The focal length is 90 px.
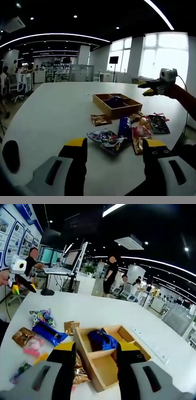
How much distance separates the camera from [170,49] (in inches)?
60.64

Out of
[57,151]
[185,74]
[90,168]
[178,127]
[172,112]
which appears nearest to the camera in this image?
[90,168]

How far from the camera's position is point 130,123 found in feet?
0.84

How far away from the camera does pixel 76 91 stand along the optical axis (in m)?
0.69

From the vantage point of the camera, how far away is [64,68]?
507.3 centimetres

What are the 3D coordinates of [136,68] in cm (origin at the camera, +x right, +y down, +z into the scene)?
(140.0, -112.4, 283.2)

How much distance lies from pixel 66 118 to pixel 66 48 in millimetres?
6582

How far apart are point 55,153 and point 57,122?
5.45 inches

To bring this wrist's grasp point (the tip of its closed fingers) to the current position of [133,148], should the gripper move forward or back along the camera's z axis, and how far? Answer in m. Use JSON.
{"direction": "forward", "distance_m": 0.074}

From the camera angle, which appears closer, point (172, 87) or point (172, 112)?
point (172, 87)

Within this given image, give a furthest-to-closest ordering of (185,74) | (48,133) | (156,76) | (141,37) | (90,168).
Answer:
1. (141,37)
2. (156,76)
3. (185,74)
4. (48,133)
5. (90,168)

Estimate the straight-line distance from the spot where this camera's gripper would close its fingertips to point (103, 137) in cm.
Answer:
10.0

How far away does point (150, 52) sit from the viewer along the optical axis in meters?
2.25

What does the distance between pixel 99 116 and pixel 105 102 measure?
0.11 metres

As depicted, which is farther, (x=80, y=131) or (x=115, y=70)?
(x=115, y=70)

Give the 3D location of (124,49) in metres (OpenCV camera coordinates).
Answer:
(1.126, -2.208, 3.339)

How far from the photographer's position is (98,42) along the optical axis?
463.3cm

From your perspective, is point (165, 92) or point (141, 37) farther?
point (141, 37)

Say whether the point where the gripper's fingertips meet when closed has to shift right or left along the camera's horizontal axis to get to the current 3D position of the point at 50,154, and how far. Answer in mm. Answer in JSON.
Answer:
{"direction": "left", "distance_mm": 148}

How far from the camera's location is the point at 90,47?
17.417 feet

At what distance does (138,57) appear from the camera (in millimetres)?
2700

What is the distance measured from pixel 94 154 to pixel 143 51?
3.37 meters

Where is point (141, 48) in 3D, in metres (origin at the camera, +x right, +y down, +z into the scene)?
(1.516, -1.890, 2.485)

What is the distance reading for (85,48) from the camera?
496.4cm

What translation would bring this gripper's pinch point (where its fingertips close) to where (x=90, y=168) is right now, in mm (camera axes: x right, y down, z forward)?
(-45, 100, 20)

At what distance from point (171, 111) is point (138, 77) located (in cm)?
268.3

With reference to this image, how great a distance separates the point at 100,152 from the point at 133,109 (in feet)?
0.91
